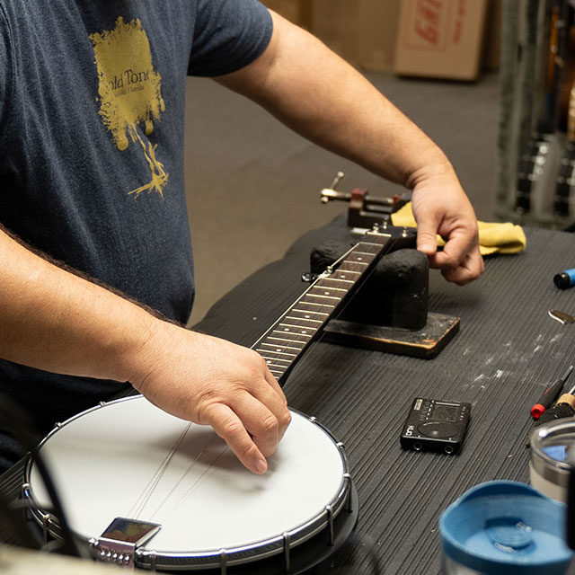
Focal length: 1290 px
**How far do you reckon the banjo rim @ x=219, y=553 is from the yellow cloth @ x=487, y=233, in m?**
0.89

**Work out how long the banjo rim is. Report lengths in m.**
0.27

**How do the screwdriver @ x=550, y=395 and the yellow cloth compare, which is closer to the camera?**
screwdriver

